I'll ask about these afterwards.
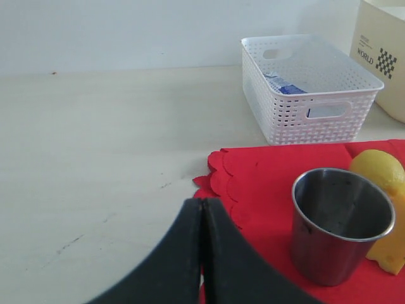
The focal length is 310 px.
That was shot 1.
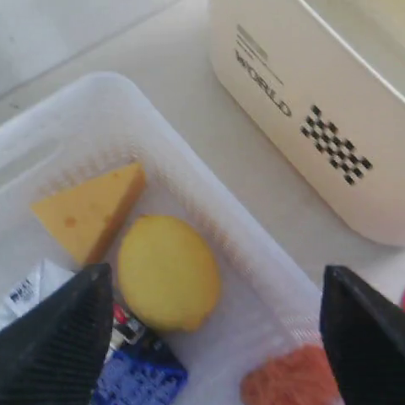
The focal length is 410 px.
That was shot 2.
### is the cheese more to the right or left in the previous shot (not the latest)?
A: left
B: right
B

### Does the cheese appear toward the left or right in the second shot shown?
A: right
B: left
B

